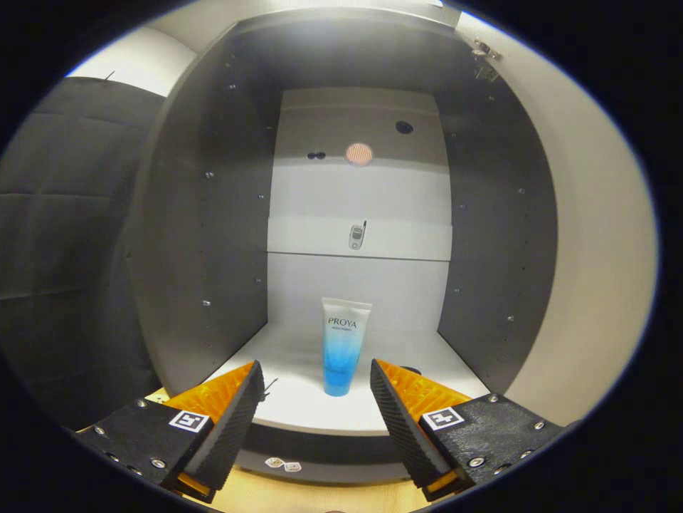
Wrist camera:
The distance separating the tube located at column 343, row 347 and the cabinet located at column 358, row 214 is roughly 26.5 centimeters.
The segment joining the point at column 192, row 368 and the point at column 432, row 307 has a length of 39.8 centimeters.
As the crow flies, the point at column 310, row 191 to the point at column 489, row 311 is 36.0 centimeters.
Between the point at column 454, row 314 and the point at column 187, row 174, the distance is 43.2 centimeters.
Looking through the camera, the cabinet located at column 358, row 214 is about 39.8 centimeters away.
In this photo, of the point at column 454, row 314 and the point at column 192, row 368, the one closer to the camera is the point at column 192, row 368.
